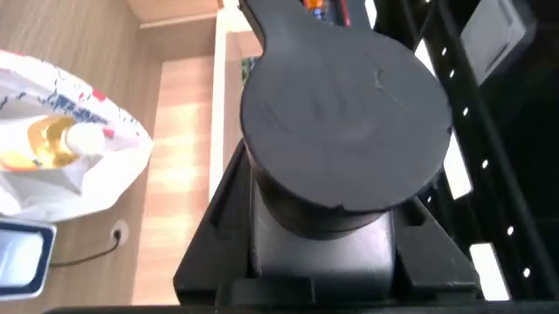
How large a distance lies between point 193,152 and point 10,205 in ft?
1.433

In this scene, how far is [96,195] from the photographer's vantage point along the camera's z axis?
490 mm

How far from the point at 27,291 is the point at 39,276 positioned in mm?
20

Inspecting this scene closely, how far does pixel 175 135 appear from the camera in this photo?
0.797 m

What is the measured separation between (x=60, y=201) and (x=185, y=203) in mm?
296

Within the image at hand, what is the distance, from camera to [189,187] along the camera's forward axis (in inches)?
28.46

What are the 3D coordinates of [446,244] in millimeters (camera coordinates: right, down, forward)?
(46, 25, 78)

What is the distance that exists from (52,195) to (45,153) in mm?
112

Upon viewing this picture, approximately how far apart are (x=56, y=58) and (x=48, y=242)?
1.075 ft

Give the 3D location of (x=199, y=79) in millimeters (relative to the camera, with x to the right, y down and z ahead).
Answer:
(-246, -235, 880)

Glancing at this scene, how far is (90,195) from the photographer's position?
0.481 meters

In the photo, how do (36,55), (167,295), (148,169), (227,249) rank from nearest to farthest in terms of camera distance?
(227,249)
(36,55)
(167,295)
(148,169)

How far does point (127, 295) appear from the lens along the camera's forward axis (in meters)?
0.617

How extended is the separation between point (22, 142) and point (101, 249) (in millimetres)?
341

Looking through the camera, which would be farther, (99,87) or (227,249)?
(99,87)

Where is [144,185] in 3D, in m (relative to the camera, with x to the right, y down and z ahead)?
(-0.348, 0.078, 0.732)

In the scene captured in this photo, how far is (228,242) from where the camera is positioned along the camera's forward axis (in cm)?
7.9

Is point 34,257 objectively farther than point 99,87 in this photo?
No

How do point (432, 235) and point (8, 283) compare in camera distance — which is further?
point (8, 283)

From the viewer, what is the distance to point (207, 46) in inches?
34.45

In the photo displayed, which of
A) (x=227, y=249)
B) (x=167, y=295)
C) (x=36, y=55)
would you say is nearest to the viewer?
(x=227, y=249)

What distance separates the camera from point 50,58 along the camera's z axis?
49.6cm

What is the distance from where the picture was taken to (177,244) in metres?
0.657
